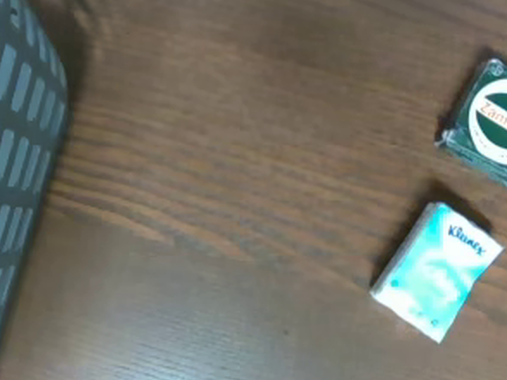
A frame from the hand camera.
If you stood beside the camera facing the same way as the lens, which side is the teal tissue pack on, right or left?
Right.

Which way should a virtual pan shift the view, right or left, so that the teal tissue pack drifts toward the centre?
Right.

